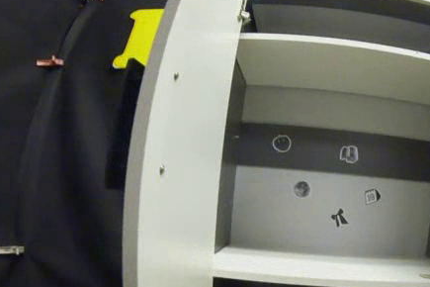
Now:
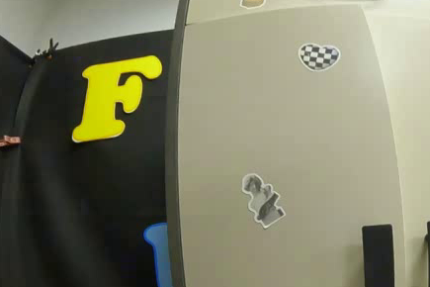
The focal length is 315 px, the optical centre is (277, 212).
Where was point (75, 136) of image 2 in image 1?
[115, 63]
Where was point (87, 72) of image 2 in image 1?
[135, 14]
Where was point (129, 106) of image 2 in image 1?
hidden
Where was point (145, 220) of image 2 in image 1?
hidden
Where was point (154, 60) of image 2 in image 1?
hidden
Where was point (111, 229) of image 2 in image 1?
hidden
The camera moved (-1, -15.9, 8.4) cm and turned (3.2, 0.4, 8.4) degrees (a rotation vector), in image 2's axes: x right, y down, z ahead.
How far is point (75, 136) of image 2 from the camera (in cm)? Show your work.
Same point in image 1: (115, 63)
Lens distortion: too large to triangulate
Depth by eye ≈ 80.1 cm
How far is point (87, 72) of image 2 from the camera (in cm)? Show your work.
Same point in image 1: (135, 14)
Lens distortion: too large to triangulate
Depth by eye ≈ 83.1 cm
